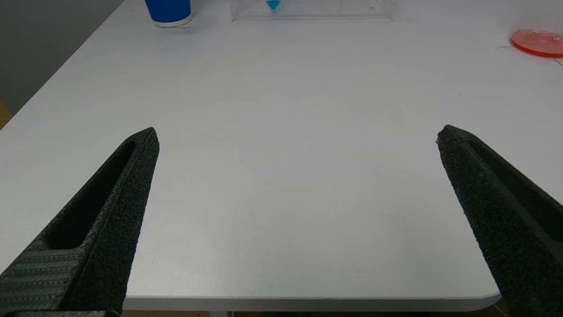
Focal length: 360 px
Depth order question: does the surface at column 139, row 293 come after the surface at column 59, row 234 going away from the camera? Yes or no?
yes

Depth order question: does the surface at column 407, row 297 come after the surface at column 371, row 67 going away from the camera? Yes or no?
no

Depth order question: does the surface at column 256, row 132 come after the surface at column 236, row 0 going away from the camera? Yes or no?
no

